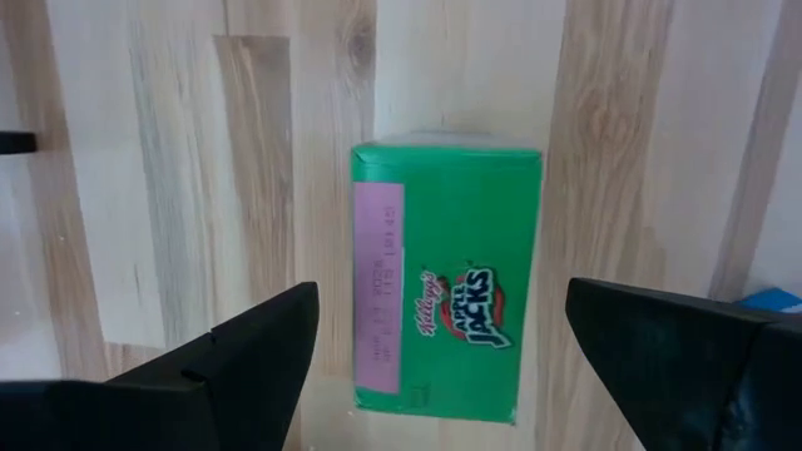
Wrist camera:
Operator: how far the green cereal box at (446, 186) from gripper fingers
Measure in mm.
Robot: 35 millimeters
